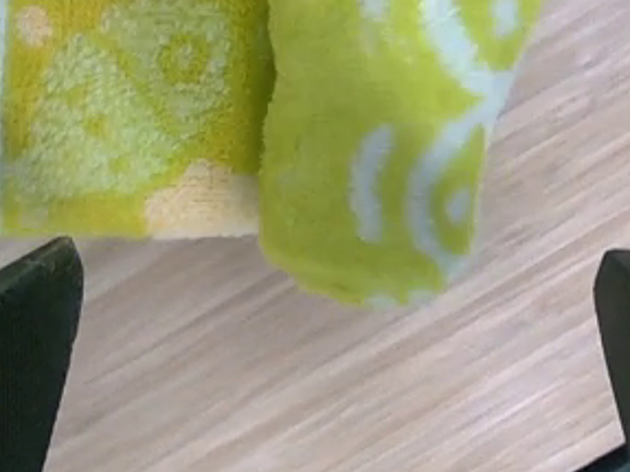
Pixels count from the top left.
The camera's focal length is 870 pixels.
Tell me the distance from the viewpoint to the point at 301,413. (Unit: centimetres) Roughly is fine. Digits only. Answer: 22
Tell which is farther away: the point at 334,51 or the point at 16,121. Answer: point at 16,121
Out of the point at 490,286 and the point at 159,117, which is closer in? Answer: point at 159,117
The point at 97,236 and the point at 422,444: which of them is farther from the lens? Answer: point at 422,444
How far is the point at 159,117 to the point at 16,121? (Unit: centimetres) Roughly is fine. Digits only. Answer: 3
